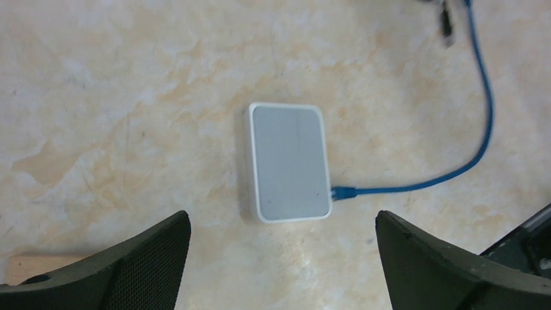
**If this photo were mirrored top-to-bottom, would the wooden block at pixel (x=26, y=265) appear on the left or right of the white adapter?
A: right B: left**
B

**Were this image turned on its side clockwise, would the wooden block at pixel (x=26, y=265) be shown below or above the white adapter?
A: below B: above**
B

**Once the picture is rotated 180 degrees, which would have the smaller top-origin y pixel value, the wooden block at pixel (x=26, y=265) or the white adapter?
A: the white adapter B: the wooden block**
B

